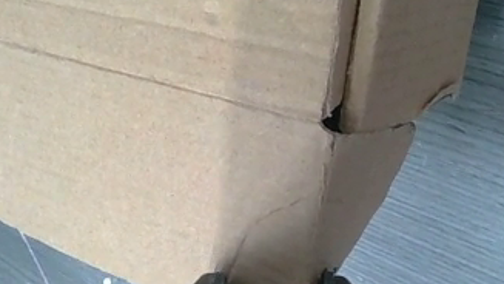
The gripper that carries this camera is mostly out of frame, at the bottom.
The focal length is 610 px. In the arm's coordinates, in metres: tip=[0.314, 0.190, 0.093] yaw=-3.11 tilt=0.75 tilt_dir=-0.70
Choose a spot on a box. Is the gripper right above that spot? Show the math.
Box: at (165, 48)
Going straight down, the gripper lands at: (269, 281)
Offset right in the image ≈ -0.021 m
Offset up in the image ≈ 0.056 m
Image right, in the arm's axes = (cos(yaw), sin(yaw)) = (cos(-3.11), sin(-3.11)) = (-1.000, -0.032)
Image up, in the arm's axes = (-sin(yaw), cos(yaw)) = (0.032, -1.000)
Move = offset right × image right + offset up × image up = -0.021 × (-1.000, -0.032) + 0.056 × (0.032, -1.000) = (0.023, -0.055) m
New position = tip + move = (0.314, 0.190) + (0.023, -0.055) = (0.337, 0.135) m
Length of the move = √(0.023² + (-0.055)²) = 0.060 m
Lined up (within 0.02 m)? 0.060 ≥ 0.02, so no
